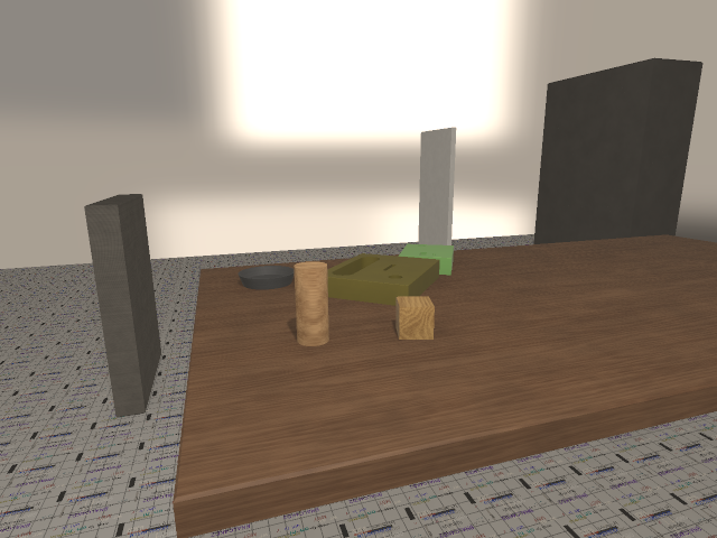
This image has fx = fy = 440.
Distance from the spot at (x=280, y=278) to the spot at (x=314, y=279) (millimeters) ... 242 mm
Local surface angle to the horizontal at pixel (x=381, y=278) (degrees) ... 2 degrees
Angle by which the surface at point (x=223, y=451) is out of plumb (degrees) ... 90 degrees
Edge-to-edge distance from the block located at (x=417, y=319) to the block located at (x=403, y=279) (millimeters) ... 74 mm
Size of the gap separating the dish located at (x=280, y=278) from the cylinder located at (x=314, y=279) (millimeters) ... 197 mm
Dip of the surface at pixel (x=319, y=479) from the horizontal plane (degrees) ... 90 degrees
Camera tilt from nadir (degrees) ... 76 degrees
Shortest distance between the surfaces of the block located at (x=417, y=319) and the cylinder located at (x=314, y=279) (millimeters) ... 78 mm
